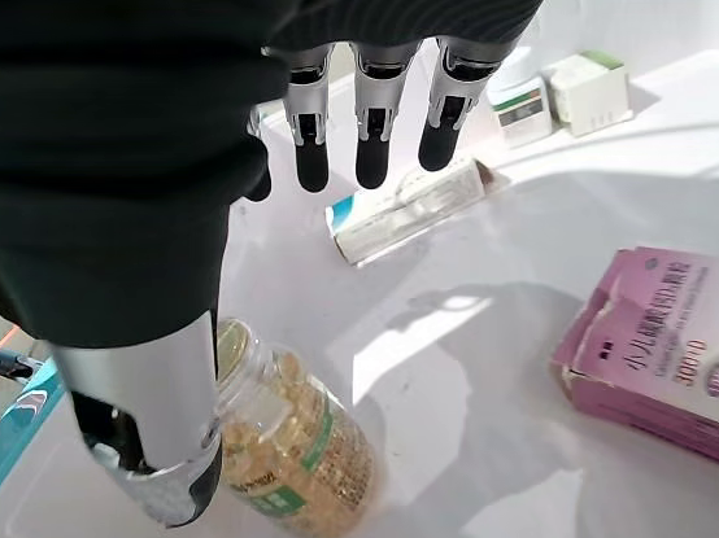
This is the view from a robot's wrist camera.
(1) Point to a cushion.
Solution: I can't find the cushion in this picture.
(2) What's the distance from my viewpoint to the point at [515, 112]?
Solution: 34 cm
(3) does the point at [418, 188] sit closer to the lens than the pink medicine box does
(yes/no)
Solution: no
